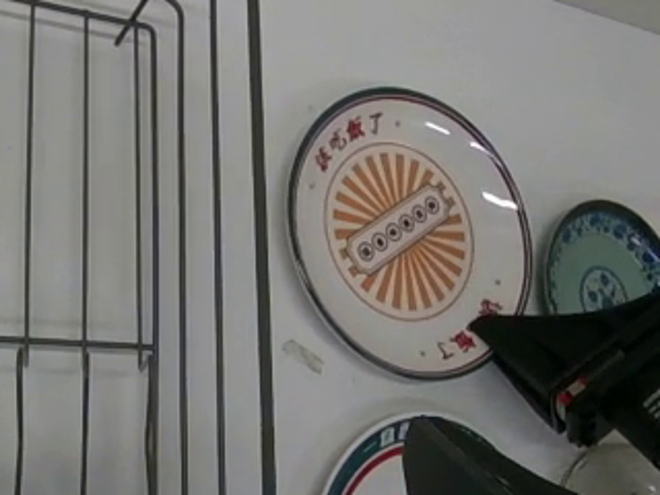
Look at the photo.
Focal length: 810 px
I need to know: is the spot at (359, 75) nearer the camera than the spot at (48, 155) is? No
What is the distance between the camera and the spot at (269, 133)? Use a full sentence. In camera coordinates, the spot at (269, 133) has a depth of 53.6 cm.
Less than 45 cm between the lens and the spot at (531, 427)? No
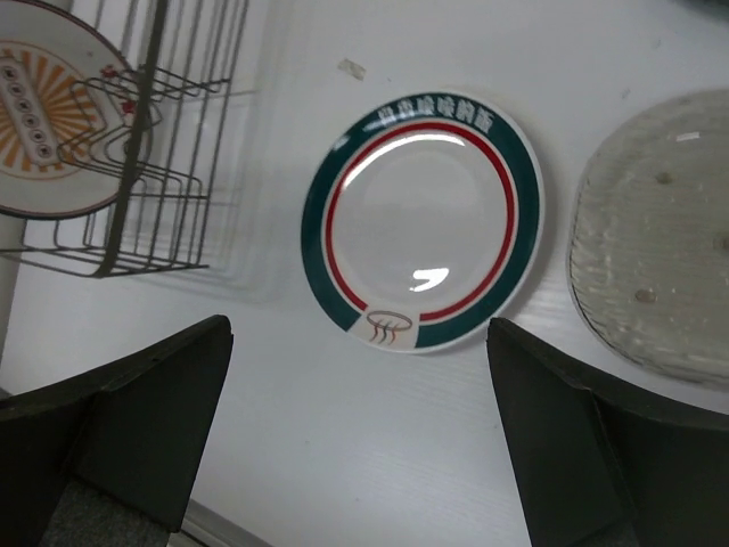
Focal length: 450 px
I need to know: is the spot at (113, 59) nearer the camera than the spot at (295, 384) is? No
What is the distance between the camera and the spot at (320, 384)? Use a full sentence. In camera coordinates, the spot at (320, 384) has a depth of 33.9 cm.
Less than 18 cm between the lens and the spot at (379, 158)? No
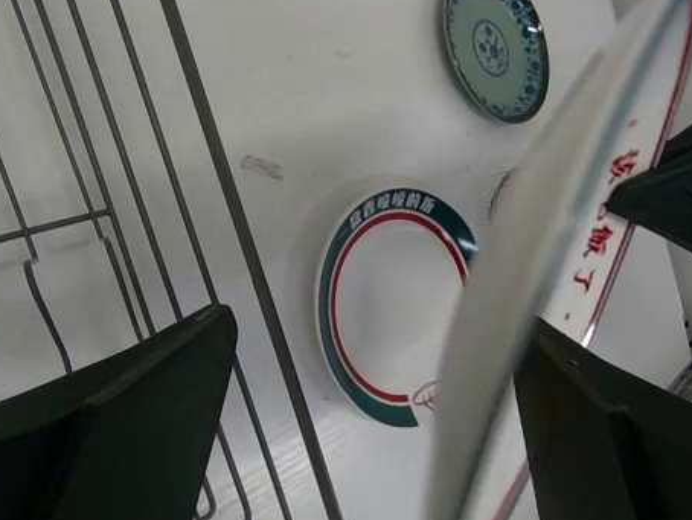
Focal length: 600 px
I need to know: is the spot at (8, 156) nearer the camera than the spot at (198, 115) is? Yes
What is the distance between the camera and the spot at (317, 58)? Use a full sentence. In camera coordinates, the spot at (317, 58) has a depth of 42.9 cm.
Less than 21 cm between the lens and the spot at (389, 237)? No
